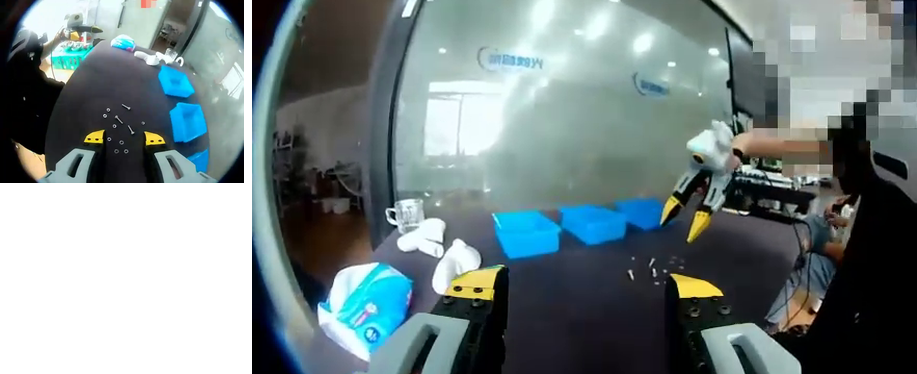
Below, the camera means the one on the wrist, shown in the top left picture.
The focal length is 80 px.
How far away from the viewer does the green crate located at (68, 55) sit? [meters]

About 0.962 meters

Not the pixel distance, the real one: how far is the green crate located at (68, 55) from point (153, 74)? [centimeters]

About 137.1 centimeters

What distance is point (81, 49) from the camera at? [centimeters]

About 109.2 centimeters

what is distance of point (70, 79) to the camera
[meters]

About 0.231 meters

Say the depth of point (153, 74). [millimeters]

About 339 millimeters

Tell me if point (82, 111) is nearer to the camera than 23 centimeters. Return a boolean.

True

